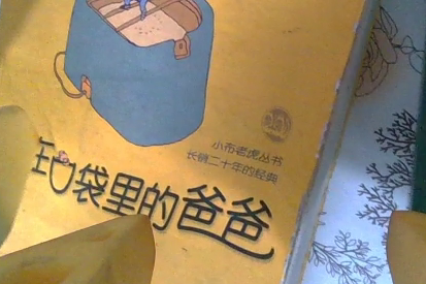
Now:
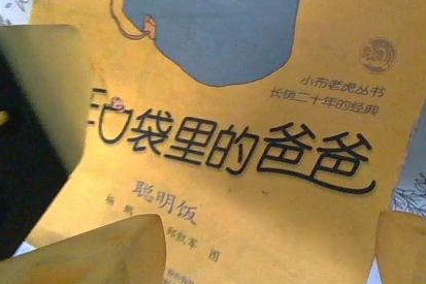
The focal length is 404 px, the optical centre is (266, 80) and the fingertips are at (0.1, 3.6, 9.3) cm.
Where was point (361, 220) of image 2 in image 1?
out of view
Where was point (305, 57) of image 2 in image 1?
[216, 122]
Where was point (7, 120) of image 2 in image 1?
out of view
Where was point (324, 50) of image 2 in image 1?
[231, 116]
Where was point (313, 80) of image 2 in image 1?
[223, 145]
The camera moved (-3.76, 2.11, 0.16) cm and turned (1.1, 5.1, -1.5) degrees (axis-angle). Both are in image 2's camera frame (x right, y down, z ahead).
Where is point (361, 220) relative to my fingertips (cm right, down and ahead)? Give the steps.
Match in image 1: out of view, so can't triangulate
Depth by eye ≈ 10.9 cm
Right of the camera = (x − centre x) × depth ÷ focal length = (361 − 266) × 10.9 ÷ 404 = 2.6 cm
Down from the camera = (y − centre y) × depth ÷ focal length = (220 − 80) × 10.9 ÷ 404 = 3.8 cm
Offset = (right, down, depth) − fingertips = (2.6, 3.8, 10.9) − (0.1, 3.6, 9.3) = (2.5, 0.2, 1.6) cm
Is that point where the fingertips would close? maybe
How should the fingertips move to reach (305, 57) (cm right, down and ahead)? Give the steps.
Match in image 1: (216, 122)
Lens distortion: small
With the camera's turn undone = (216, 122) rotated by (-1.1, -5.1, 1.5) degrees = (178, 129)
Shift in x = 178 − 305 = -127 px
Pixels from centre = 178 − 266 = -88 px
Depth = (focal length × move right − pixels from centre × move ahead) ÷ shift = (404 × (-3.76) − (-88) × 0.16) ÷ (-127) = (-1519.04 − (-14.08)) ÷ (-127) = -1504.96 ÷ (-127) = 11.9 cm
Right of the camera = (x − centre x) × depth ÷ focal length = (305 − 266) × 11.9 ÷ 404 = 1.1 cm
Down from the camera = (y − centre y) × depth ÷ focal length = (57 − 80) × 11.9 ÷ 404 = -0.7 cm
Offset = (right, down, depth) − fingertips = (1.1, -0.7, 11.9) − (0.1, 3.6, 9.3) = (1.0, -4.3, 2.6) cm
Is that point where the fingertips would close? no
